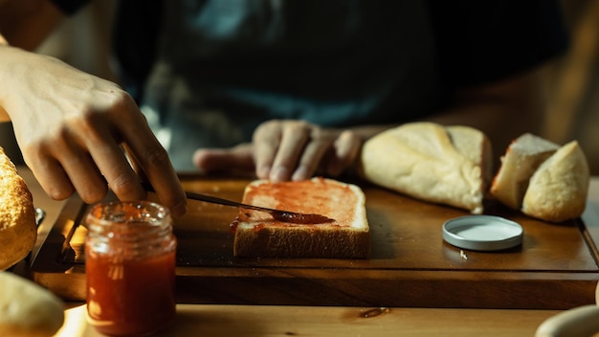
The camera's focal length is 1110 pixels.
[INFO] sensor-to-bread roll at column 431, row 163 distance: 109.7 cm
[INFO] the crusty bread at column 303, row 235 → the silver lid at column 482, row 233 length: 16.9 cm
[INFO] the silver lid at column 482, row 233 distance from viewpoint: 99.8 cm
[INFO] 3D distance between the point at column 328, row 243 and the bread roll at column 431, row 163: 19.4 cm
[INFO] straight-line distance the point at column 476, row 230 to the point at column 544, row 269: 8.8 cm
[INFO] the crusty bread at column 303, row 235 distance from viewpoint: 94.6 cm
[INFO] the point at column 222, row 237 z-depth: 99.0 cm
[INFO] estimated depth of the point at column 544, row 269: 93.8 cm
